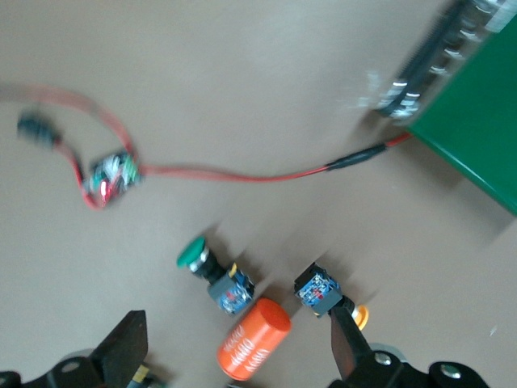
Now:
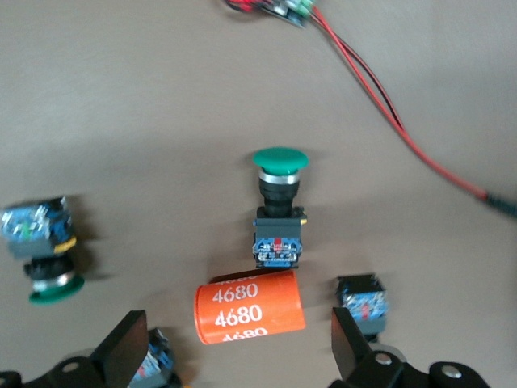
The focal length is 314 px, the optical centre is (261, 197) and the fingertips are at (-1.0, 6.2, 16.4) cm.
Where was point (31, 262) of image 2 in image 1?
out of view
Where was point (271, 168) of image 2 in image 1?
[187, 262]
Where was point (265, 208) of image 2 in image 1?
[210, 281]
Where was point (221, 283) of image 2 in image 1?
[227, 337]
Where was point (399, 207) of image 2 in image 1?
[286, 214]
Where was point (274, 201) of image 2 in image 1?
[208, 275]
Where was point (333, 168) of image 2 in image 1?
[228, 227]
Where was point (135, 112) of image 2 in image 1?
[116, 288]
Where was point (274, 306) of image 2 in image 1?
[256, 333]
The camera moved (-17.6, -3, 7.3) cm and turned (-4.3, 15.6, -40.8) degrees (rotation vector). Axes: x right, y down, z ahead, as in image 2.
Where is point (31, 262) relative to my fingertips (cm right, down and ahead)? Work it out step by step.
In image 1: out of view, so can't triangulate
Depth: about 24.1 cm
Right of the camera: about -17.9 cm
Down from the camera: about 5.0 cm
From the fingertips = (right, down, depth) - fingertips = (-17.9, 5.0, 24.1) - (-1.0, 6.2, 16.4) = (-16.9, -1.2, 7.7) cm
Between the fingers? no
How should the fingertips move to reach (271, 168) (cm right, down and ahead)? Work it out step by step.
In image 1: (187, 262)
Lens distortion: small
Corrected for the turn = (187, 262) rotated by (4.3, -15.6, 40.8) degrees = (76, 143)
Parallax in x = 76 - 271 = -195 px
Pixels from centre = 76 - 261 = -185 px
Depth = (focal length * move right - pixels from centre * move ahead) / parallax = (314 * (-17.6) - (-185) * 7.3) / (-195) = (-5526.4 - (-1350.5)) / (-195) = -4175.9 / (-195) = 21.4 cm
Right of the camera = (x - centre x) * depth / focal length = (271 - 261) * 21.4 / 314 = 0.7 cm
Down from the camera = (y - centre y) * depth / focal length = (168 - 197) * 21.4 / 314 = -2.0 cm
From the fingertips = (right, down, depth) - fingertips = (0.7, -2.0, 21.4) - (-1.0, 6.2, 16.4) = (1.7, -8.2, 5.0) cm
Between the fingers? no
